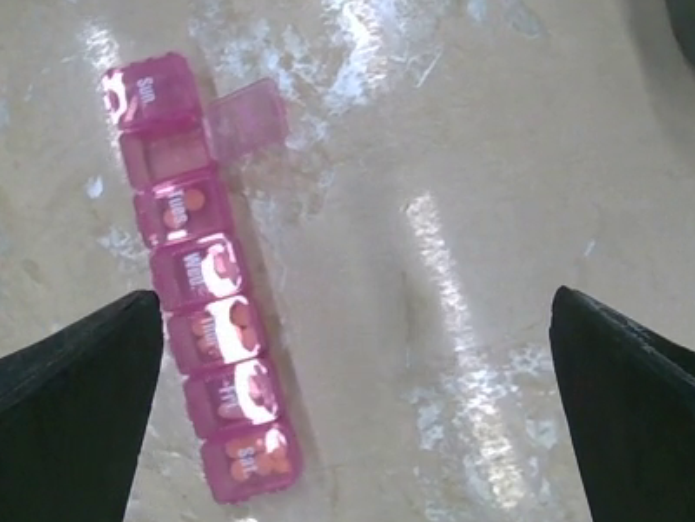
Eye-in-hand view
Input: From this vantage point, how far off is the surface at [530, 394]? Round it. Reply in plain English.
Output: 32 centimetres from the camera.
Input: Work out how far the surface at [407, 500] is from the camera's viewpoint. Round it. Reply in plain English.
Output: Depth: 32 centimetres.
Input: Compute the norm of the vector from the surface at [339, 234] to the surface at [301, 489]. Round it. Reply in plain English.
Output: 12 centimetres
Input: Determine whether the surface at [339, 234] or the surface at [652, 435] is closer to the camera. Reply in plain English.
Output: The surface at [652, 435] is nearer.
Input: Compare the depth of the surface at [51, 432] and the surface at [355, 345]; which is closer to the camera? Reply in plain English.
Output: The nearer one is the surface at [51, 432].
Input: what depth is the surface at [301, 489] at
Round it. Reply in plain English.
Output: The surface at [301, 489] sits about 32 centimetres away.
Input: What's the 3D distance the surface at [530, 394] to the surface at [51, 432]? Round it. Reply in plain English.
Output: About 26 centimetres apart.
